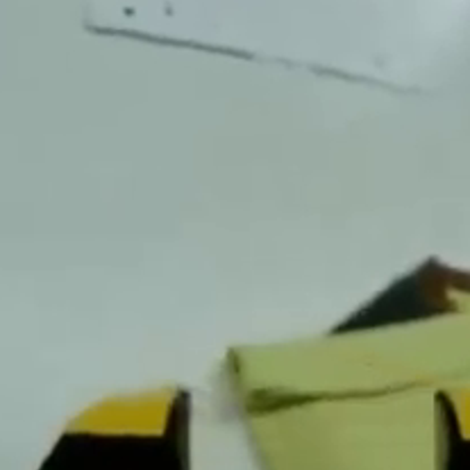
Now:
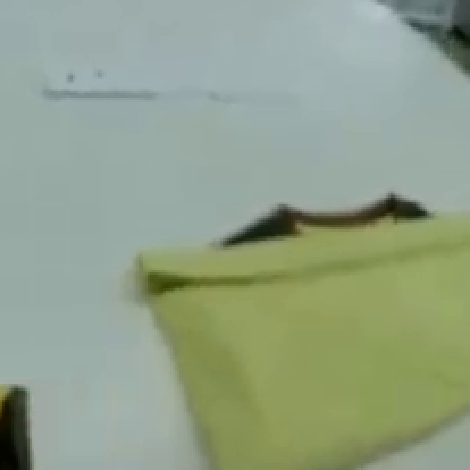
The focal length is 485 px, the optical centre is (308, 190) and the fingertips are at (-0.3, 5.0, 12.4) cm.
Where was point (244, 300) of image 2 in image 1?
[375, 418]
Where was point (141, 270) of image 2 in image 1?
[238, 372]
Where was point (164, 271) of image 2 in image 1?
[276, 385]
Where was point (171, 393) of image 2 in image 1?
out of view
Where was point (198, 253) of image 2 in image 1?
[317, 345]
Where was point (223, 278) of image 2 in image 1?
[351, 391]
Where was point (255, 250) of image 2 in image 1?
[392, 341]
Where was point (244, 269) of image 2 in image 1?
[377, 377]
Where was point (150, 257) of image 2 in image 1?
[253, 358]
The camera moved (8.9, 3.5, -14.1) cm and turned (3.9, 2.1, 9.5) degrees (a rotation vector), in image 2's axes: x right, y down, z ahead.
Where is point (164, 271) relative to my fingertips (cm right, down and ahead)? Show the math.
Same point in image 1: (276, 385)
Lens distortion: large, but it mostly cancels out here
Corrected for the turn = (276, 385) rotated by (-3.9, -2.1, -9.5) degrees = (293, 429)
Disparity in y = 429 - 271 = 158 px
Pixels from centre = 429 - 190 = 239 px
Depth = (focal length * move down - pixels from centre * move ahead) / disparity = (485 * 3.5 - 239 * (-14.1)) / 158 = (1697.5 - (-3369.9)) / 158 = 5067.4 / 158 = 32.1 cm
Right of the camera ~ -10.0 cm
Down from the camera ~ 5.6 cm
Offset = (right, down, depth) - fingertips = (-10.0, 5.6, 32.1) - (-0.3, 5.0, 12.4) = (-9.7, 0.6, 19.7) cm
Would the fingertips close on that exact spot? no
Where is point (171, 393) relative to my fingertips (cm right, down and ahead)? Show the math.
Same point in image 1: out of view, so can't triangulate
Depth ~ 26.2 cm
Right of the camera ~ -8.2 cm
Down from the camera ~ 12.1 cm
Offset = (right, down, depth) - fingertips = (-8.2, 12.1, 26.2) - (-0.3, 5.0, 12.4) = (-7.9, 7.1, 13.8) cm
Would the fingertips close on that exact spot? no
